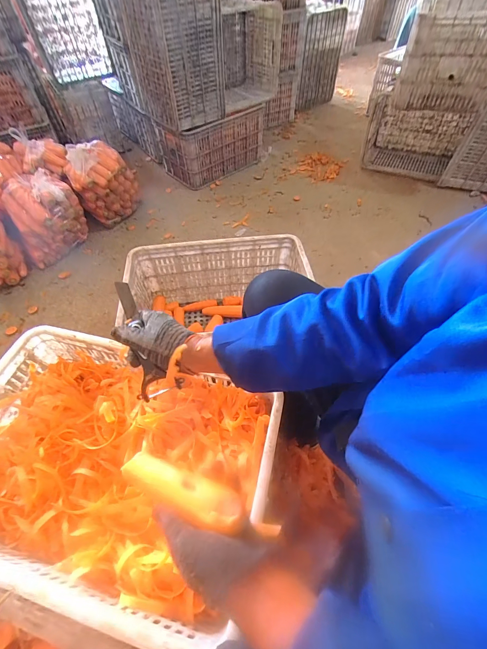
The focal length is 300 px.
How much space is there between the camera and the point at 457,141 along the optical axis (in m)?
1.609

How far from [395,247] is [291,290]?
3.438 ft

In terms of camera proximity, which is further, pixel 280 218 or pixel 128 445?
pixel 280 218

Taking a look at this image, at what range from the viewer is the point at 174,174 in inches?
70.87

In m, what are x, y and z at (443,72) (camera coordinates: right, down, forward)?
(0.717, -0.910, 1.104)

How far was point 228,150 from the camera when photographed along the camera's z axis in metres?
1.744

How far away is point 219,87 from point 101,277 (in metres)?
1.237

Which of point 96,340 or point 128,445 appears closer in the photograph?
point 128,445

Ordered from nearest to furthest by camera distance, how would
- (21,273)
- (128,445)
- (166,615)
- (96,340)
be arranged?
(166,615) → (128,445) → (96,340) → (21,273)

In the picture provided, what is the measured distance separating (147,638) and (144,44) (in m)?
2.110

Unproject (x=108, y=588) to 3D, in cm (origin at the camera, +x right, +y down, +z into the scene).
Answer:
(-22.3, 43.5, 47.6)

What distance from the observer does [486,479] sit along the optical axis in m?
0.179

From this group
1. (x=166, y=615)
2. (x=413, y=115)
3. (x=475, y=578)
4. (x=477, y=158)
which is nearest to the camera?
(x=475, y=578)

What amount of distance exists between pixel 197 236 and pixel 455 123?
1.441 metres

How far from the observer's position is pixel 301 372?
38.6cm

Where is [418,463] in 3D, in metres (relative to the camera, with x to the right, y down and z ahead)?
(0.132, 0.105, 0.228)

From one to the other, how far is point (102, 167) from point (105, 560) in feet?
4.679

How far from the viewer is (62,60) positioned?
189.0 cm

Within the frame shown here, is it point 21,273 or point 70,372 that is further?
point 21,273

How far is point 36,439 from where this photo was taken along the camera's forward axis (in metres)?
0.607

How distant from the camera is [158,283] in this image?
103.4 centimetres

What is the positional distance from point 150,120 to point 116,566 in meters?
2.046

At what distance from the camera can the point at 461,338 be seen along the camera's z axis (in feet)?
0.630
